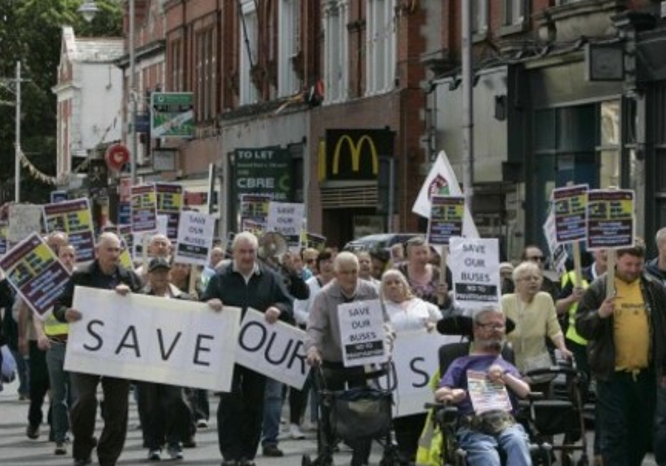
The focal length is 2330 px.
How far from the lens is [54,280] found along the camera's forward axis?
20.9 metres

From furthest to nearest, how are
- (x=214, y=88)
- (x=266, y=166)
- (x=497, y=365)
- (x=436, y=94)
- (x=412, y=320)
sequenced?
(x=214, y=88), (x=266, y=166), (x=436, y=94), (x=412, y=320), (x=497, y=365)

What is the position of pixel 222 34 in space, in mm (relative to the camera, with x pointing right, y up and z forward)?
(-2966, 5315, 62400)

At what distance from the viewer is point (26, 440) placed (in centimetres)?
2224

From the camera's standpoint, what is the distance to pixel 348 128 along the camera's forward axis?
47.5 meters

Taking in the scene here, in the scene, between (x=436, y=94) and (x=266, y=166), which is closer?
(x=436, y=94)

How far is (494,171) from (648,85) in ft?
20.3

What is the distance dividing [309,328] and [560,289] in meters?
5.75

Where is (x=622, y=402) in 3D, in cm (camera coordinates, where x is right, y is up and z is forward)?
(197, -115, 1582)

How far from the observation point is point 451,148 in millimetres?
42047

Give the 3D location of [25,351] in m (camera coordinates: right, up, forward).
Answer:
(-3.08, -1.18, 23.31)

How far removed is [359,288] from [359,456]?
4.65ft

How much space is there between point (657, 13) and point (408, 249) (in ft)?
41.7

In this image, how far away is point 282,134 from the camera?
54525 mm

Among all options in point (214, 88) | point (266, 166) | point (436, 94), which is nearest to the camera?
point (436, 94)

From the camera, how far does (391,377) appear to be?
18.5 metres

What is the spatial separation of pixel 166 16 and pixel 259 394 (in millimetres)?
52983

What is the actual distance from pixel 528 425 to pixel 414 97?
3062 centimetres

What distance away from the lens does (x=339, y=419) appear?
17.4 meters

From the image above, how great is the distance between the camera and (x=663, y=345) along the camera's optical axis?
1591 cm

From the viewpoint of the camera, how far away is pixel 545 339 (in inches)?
731

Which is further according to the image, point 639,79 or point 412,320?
point 639,79

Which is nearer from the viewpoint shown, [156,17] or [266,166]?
[266,166]
